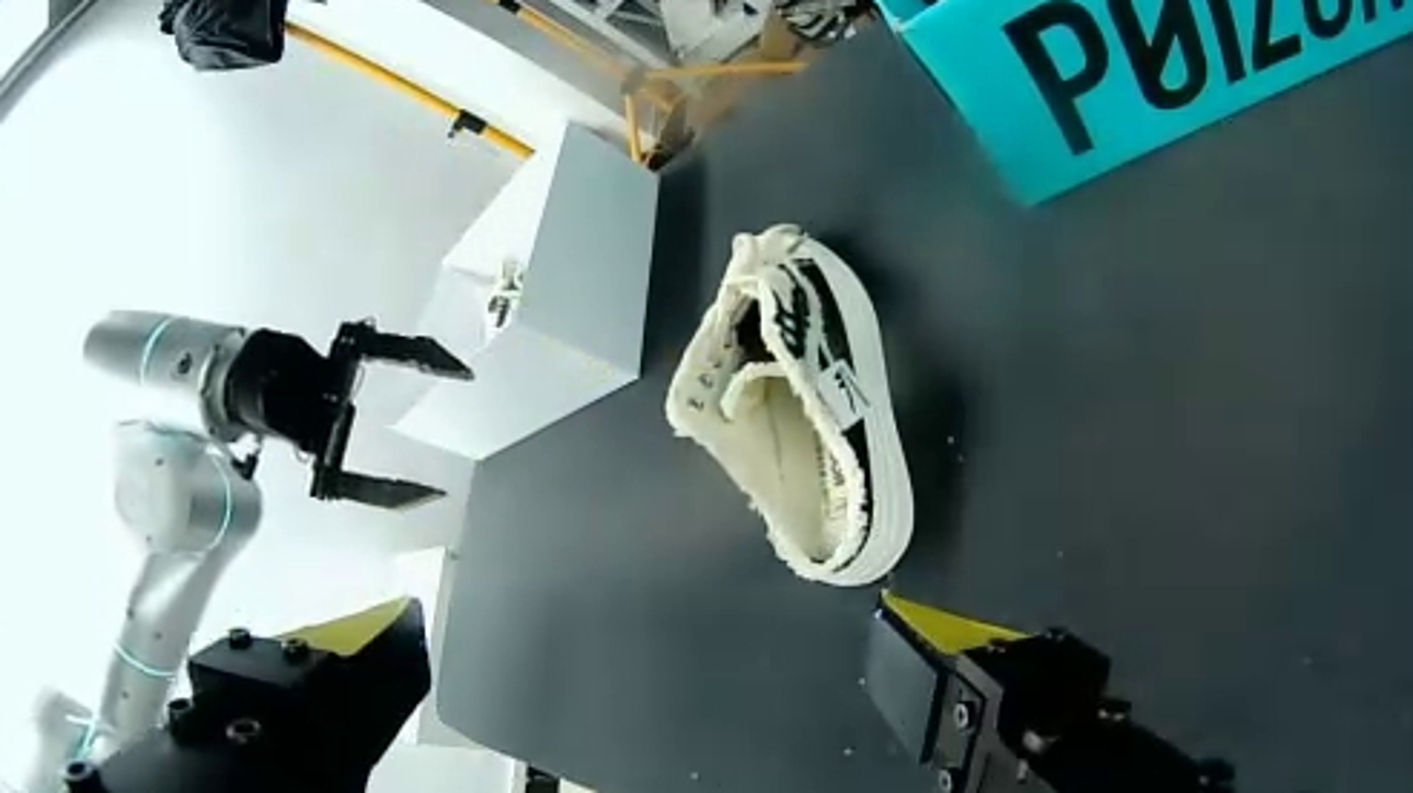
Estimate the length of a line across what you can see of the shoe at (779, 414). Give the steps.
Actual size ≈ 12.5 cm
Edges: (680, 435), (888, 391)
Size in the image = √((888 − 680)² + (435 − 391)²) = 213 px
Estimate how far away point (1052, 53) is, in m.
0.210
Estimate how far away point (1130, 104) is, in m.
0.219
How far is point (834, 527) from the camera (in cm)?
32.1
